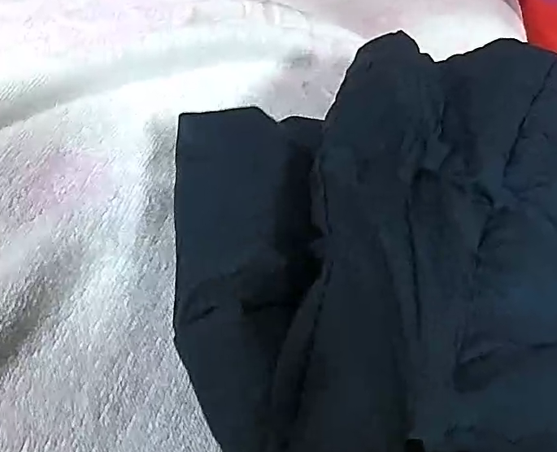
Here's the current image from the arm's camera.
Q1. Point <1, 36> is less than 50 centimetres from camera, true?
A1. Yes

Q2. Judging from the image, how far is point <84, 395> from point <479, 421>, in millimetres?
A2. Somewhere around 121 millimetres.

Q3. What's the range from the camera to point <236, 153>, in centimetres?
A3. It's 15.8 centimetres away.

